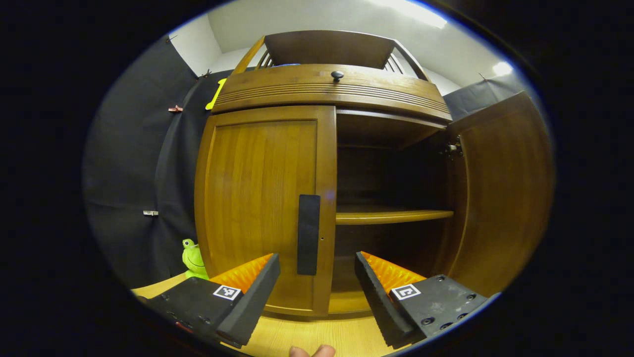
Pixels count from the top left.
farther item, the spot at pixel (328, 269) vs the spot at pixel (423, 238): spot at pixel (423, 238)
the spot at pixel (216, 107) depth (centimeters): 27.7
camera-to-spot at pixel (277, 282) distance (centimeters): 25.6
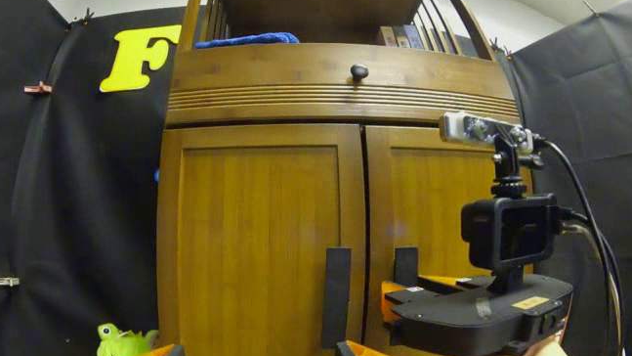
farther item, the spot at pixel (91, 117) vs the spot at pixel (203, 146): spot at pixel (91, 117)
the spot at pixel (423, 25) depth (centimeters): 73.8
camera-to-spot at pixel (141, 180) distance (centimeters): 82.7
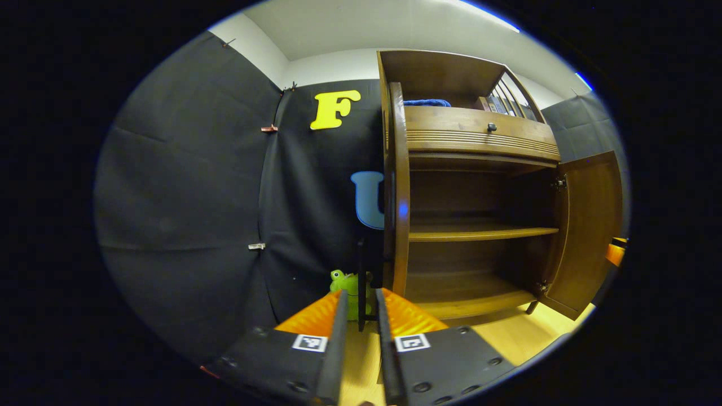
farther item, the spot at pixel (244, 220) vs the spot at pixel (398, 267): spot at pixel (244, 220)
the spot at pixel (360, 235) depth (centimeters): 91.8
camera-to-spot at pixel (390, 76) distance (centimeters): 65.6
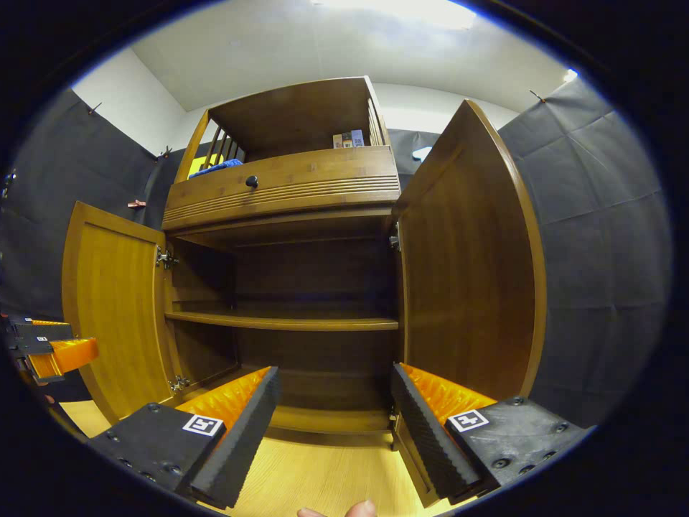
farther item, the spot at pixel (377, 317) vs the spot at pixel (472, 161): spot at pixel (377, 317)
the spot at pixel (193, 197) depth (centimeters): 45.6
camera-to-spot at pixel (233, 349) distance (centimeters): 73.7
